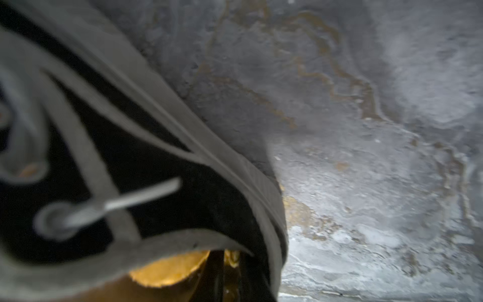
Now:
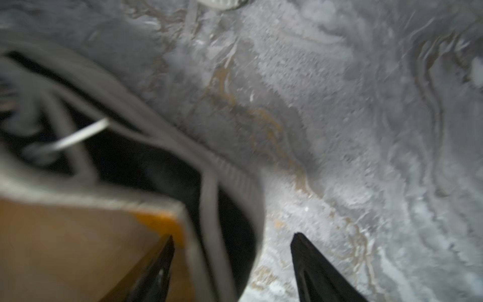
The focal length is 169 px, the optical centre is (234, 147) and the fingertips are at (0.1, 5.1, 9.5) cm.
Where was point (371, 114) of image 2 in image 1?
out of view
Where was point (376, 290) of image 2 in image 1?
[473, 223]
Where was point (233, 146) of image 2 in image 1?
[273, 77]
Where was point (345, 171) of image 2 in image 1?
[438, 77]
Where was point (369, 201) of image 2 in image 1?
[472, 113]
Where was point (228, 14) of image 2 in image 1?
out of view
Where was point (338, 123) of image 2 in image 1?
[428, 2]
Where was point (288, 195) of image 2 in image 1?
[352, 128]
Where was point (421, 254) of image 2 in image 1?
out of view
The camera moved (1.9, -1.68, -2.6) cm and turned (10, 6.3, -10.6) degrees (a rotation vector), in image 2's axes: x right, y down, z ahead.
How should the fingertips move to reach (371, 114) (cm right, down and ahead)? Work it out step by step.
In image 1: out of view, so can't triangulate
Depth ≈ 13.7 cm
Right of the camera ≈ 11.2 cm
Down from the camera ≈ -2.5 cm
Offset = (right, down, depth) - fingertips = (11.2, -2.5, 13.7) - (0.1, 5.1, 9.5) = (11.1, -7.6, 4.2) cm
If I closed now, would that point be between the fingertips? no
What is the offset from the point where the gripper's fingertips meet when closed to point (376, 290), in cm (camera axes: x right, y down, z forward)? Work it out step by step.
In image 1: (473, 223)
Lens distortion: small
Corrected for the turn = (473, 223) rotated by (-10, -6.3, 10.6) degrees = (428, 290)
Disparity in x = 428 - 376 = 52 px
Pixels from centre = 428 - 234 = 194 px
Depth = (focal length · move right - pixels from centre · move ahead) / disparity = (169 · 1.9 - 194 · (-2.6)) / 52 = (321.1 - (-504.4)) / 52 = 825.5 / 52 = 15.9 cm
Right of the camera ≈ 13.5 cm
Down from the camera ≈ 12.5 cm
Offset = (right, down, depth) - fingertips = (13.5, 12.5, 15.9) - (0.1, 5.1, 9.5) = (13.4, 7.4, 6.4) cm
If I closed now, would that point be between the fingertips? no
